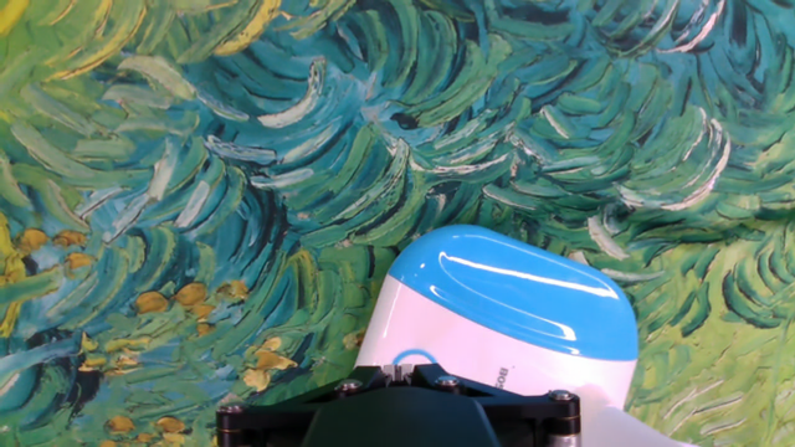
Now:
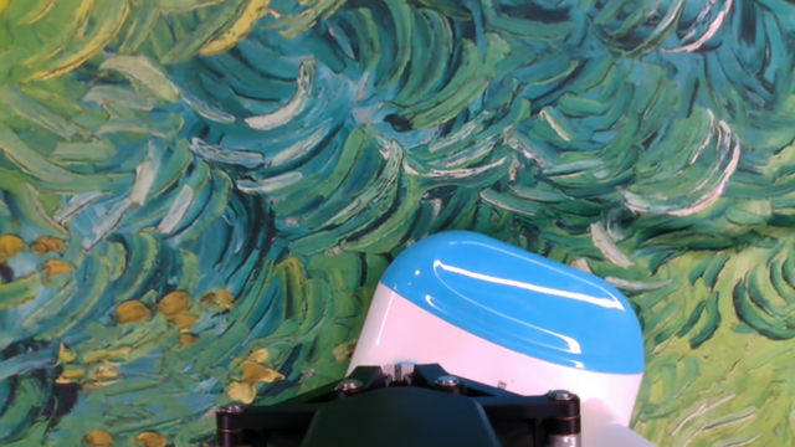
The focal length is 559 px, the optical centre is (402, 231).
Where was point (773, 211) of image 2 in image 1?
[761, 206]
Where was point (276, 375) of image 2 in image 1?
[289, 363]
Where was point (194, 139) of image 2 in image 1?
[210, 137]
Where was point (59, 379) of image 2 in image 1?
[81, 367]
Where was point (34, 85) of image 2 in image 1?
[55, 84]
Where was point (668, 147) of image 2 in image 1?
[662, 144]
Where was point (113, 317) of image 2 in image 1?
[133, 307]
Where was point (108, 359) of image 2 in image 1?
[128, 348]
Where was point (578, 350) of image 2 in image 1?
[573, 337]
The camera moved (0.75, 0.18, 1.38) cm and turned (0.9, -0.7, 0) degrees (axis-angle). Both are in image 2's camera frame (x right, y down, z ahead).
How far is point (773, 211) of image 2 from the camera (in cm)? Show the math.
Match in image 1: (761, 206)
Lens distortion: small
With the camera's turn undone = (761, 206) rotated by (-0.9, 0.7, 0) degrees = (771, 215)
Shift in y = 215 − 211 = 4 px, too small to triangulate
Estimated depth ≈ 34.8 cm
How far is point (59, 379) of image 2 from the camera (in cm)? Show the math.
Match in image 1: (81, 367)
Lens distortion: small
With the camera's turn undone = (81, 367) rotated by (-0.9, 0.7, 0) degrees = (89, 375)
Shift in x = 89 − 59 = 30 px
Pixels from centre = 89 − 402 = -313 px
Depth = (focal length × move right − pixels from centre × move ahead) ÷ shift = (559 × 0.75 − (-313) × 1.38) ÷ 30 = (419.25 − (-431.94)) ÷ 30 = 851.19 ÷ 30 = 28.4 cm
